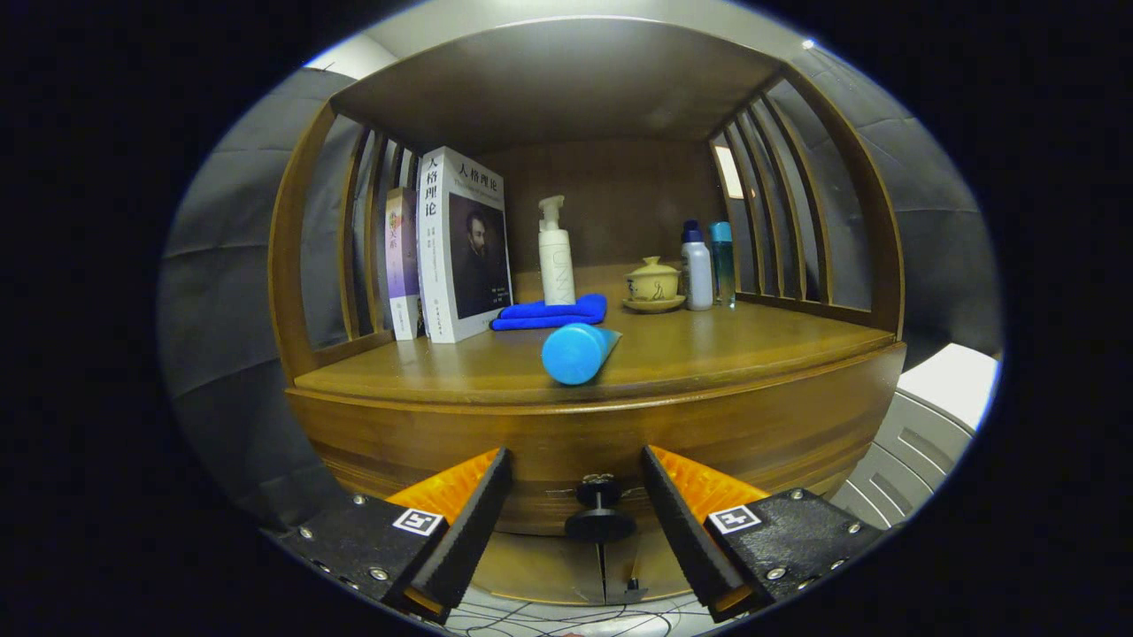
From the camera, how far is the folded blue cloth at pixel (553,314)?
Maybe 343 millimetres.
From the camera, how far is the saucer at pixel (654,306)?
Maybe 366 millimetres.
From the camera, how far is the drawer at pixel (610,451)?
Maybe 139 millimetres.
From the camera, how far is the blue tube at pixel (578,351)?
Maybe 146 millimetres.
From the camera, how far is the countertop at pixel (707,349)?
Maybe 191 millimetres.
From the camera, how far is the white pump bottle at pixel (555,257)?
Maybe 374 millimetres.
